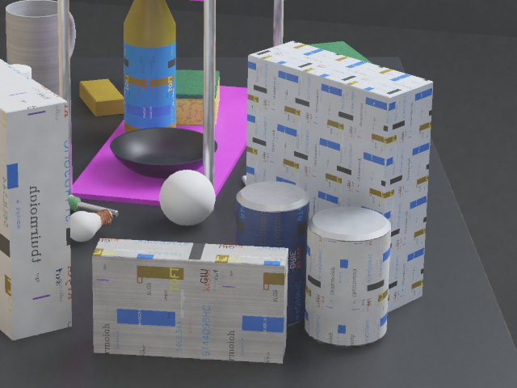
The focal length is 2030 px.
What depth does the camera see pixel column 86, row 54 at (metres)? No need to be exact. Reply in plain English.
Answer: Depth: 4.8 metres.
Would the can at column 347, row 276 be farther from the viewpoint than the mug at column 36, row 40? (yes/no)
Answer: No.
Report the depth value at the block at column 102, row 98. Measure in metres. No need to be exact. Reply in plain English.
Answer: I'd say 2.4 metres.
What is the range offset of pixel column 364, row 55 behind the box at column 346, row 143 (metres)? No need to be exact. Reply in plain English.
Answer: It's 3.0 metres deeper.
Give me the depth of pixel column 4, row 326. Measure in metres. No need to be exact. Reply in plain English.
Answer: It's about 1.8 metres away.
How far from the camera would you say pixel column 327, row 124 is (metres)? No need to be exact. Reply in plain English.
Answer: Estimated at 1.9 metres.
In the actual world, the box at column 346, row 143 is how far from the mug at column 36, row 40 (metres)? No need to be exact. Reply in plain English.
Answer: The distance is about 0.7 metres.
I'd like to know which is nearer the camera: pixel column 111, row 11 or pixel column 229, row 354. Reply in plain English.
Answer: Looks like pixel column 229, row 354.
